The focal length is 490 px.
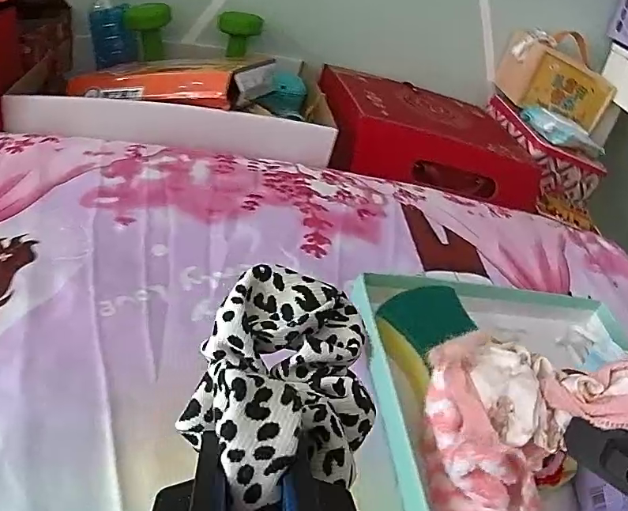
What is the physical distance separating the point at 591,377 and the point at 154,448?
22.0 centimetres

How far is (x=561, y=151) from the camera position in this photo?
766 millimetres

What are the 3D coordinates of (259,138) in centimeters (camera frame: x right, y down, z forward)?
(-6.1, -13.9, 56.0)

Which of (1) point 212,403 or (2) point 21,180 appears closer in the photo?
(1) point 212,403

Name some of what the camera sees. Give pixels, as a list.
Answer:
- leopard-print scrunchie [280, 377]

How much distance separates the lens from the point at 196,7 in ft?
2.400

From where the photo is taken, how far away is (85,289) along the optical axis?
318 mm

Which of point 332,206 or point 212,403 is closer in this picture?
point 212,403

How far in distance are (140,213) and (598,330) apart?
47.2 cm

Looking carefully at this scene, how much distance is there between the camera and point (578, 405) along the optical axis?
0.151 m

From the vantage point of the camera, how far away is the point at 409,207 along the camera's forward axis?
0.544 metres

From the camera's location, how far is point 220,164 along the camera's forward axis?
514mm

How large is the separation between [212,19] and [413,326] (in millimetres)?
656

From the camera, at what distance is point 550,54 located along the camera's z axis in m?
0.749

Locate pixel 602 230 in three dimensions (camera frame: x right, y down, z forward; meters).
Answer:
(0.799, -0.093, 1.173)

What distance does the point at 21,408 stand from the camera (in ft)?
0.758

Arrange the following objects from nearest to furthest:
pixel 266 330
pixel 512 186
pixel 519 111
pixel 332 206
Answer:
pixel 266 330, pixel 332 206, pixel 512 186, pixel 519 111

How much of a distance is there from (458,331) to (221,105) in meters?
0.363
